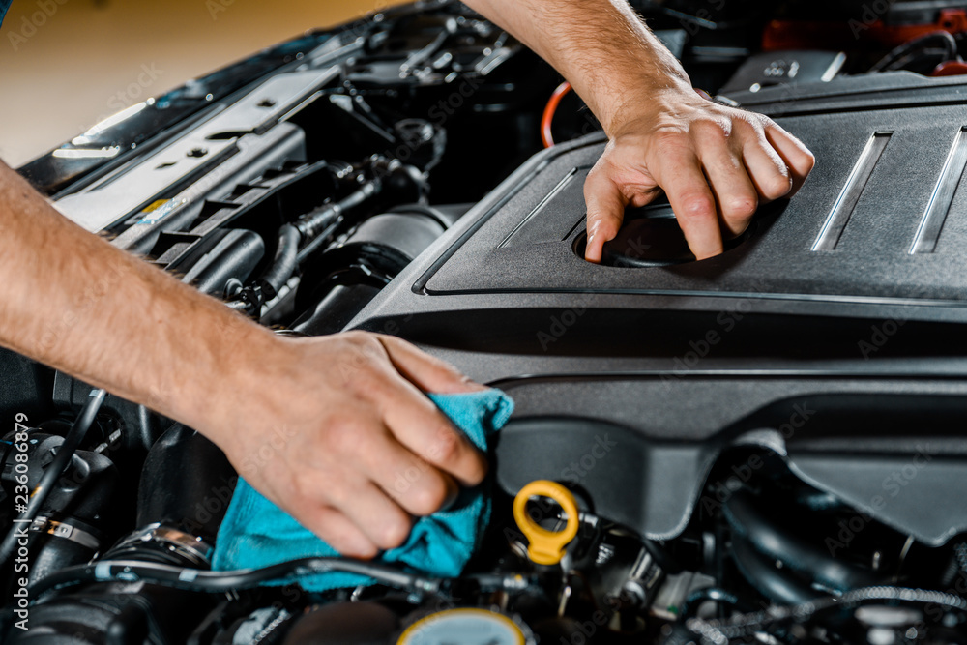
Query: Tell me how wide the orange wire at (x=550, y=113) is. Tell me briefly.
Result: About 0.3 inches.
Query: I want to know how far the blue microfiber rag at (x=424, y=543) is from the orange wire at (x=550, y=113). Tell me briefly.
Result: Estimated: 20.7 inches.
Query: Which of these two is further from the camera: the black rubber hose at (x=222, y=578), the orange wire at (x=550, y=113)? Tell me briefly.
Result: Farther: the orange wire
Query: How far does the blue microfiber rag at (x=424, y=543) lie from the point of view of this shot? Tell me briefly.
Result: Somewhere near 18.7 inches.
